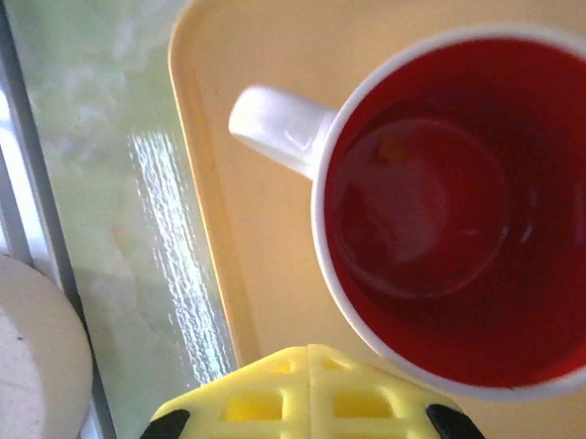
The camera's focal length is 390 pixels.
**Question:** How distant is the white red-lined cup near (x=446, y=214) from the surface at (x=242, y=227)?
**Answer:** 86mm

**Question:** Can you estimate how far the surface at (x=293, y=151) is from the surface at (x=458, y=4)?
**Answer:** 117mm

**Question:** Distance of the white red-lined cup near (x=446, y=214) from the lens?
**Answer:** 158mm

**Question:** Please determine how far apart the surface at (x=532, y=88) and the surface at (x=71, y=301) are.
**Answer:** 199mm

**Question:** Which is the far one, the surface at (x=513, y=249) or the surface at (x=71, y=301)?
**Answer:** the surface at (x=71, y=301)

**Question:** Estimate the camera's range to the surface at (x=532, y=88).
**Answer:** 101mm

